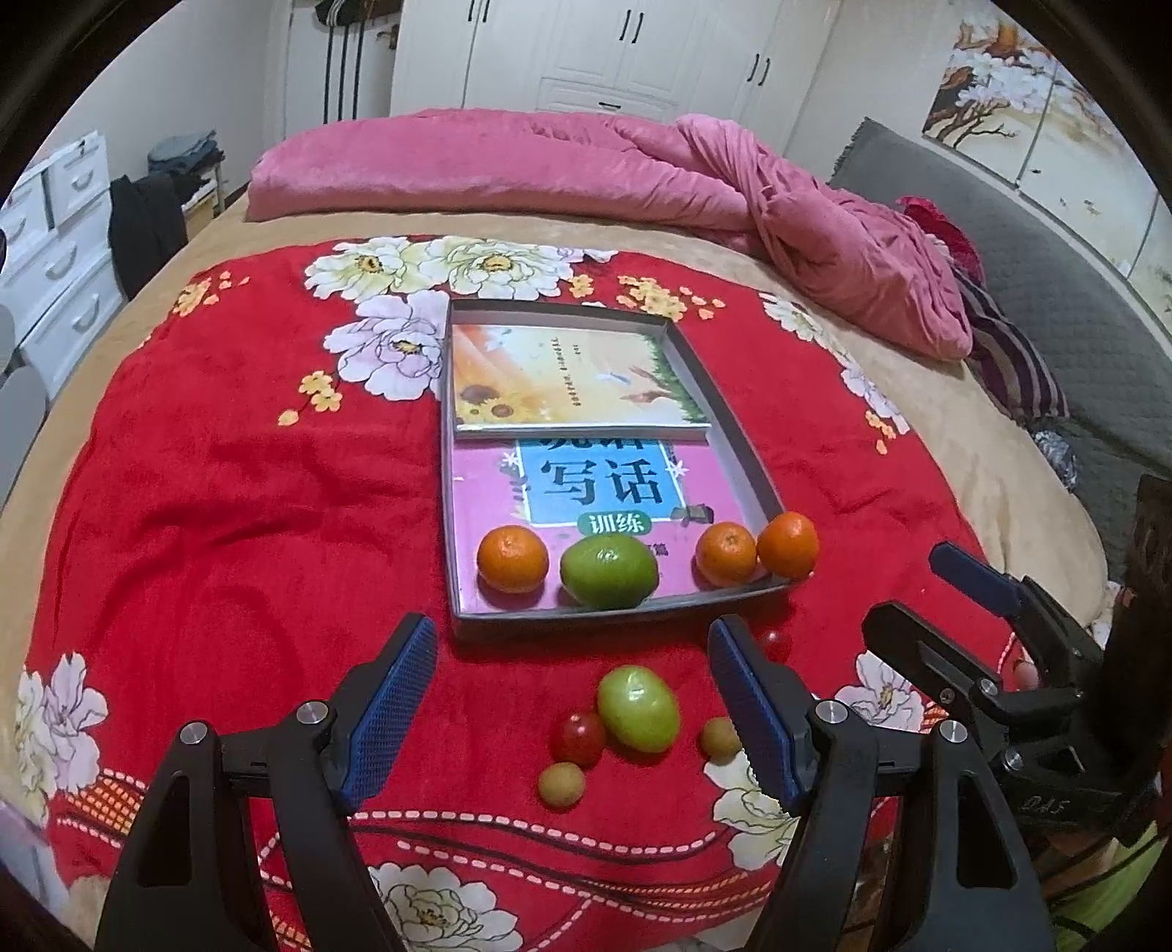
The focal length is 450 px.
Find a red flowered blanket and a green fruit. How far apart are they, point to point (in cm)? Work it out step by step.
Red flowered blanket: pixel (250, 526), depth ≈ 23.8 cm
Green fruit: pixel (612, 570), depth ≈ 23.2 cm
Difference in the image plane ≈ 23.2 cm
Depth difference = 23.8 - 23.2 = 0.6 cm
Distance = sqrt(difference in the image plane^2 + depth difference^2) = sqrt(23.2^2 + 0.6^2) = 23.2 cm
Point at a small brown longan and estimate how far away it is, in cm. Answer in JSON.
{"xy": [563, 781], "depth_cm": 19.0}
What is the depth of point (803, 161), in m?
1.946
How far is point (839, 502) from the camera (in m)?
0.365
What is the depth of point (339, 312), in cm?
36.2
